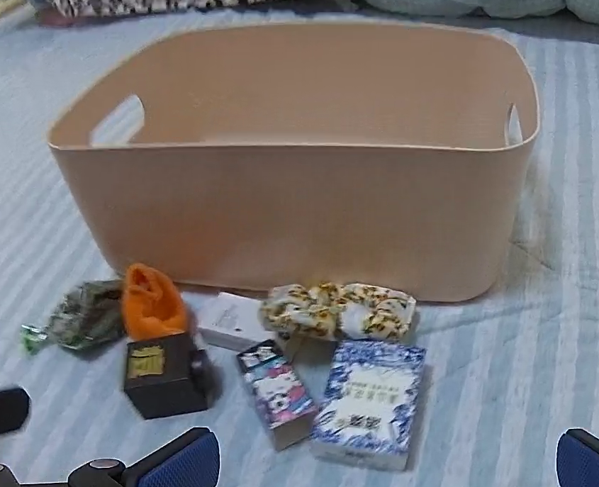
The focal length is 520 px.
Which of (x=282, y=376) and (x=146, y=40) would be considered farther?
(x=146, y=40)

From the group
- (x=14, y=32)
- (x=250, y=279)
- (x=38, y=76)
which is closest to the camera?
(x=250, y=279)

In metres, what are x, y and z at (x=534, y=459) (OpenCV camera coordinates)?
(0.114, 0.106, 0.226)

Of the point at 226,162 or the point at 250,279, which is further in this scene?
the point at 250,279

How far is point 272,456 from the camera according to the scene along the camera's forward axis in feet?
0.825

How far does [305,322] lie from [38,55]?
0.816m

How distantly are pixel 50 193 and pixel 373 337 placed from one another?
35.3cm

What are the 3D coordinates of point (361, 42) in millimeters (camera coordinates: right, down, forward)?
(44, -163, 404)

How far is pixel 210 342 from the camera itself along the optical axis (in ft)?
1.020

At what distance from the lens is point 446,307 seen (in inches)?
12.04

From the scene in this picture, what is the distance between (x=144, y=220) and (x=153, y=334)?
67mm

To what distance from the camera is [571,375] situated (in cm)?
25.8

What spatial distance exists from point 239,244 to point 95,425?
0.135 meters

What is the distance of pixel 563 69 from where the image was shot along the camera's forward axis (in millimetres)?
548

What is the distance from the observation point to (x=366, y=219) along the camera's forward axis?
10.62 inches

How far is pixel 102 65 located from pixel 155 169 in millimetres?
524

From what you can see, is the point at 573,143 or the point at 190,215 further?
the point at 573,143

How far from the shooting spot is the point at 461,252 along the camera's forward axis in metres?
0.278

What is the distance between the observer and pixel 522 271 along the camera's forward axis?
32.1 cm

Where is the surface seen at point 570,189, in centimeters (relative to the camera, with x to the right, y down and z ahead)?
(21.1, -4.8, 37.9)

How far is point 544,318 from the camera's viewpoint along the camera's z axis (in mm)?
289

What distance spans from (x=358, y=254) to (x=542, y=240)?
0.474 ft

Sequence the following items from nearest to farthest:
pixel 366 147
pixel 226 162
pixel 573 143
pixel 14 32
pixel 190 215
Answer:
pixel 366 147
pixel 226 162
pixel 190 215
pixel 573 143
pixel 14 32
